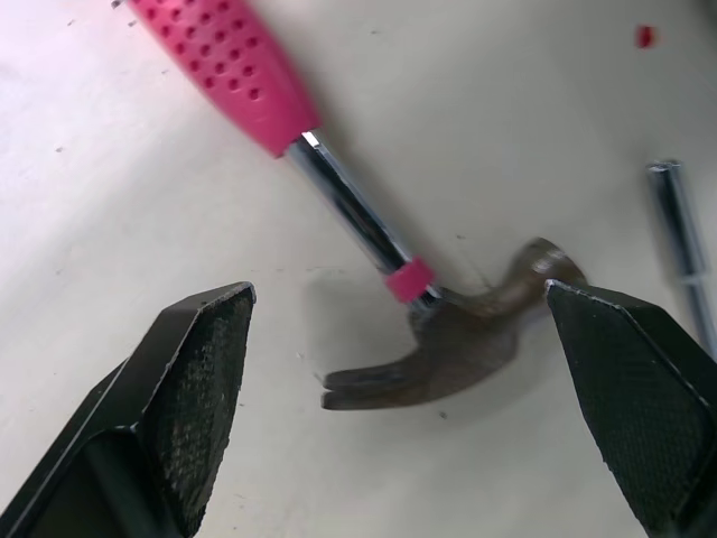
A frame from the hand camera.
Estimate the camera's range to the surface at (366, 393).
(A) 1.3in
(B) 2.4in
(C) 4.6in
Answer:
(C)
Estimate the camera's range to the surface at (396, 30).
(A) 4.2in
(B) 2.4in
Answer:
(A)
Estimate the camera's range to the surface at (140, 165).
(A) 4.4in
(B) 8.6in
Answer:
(A)
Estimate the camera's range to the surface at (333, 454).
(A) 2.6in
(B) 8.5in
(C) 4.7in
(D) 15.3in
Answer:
(C)
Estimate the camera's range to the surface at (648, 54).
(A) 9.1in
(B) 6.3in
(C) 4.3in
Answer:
(C)
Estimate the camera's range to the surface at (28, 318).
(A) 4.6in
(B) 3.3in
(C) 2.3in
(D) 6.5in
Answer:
(A)
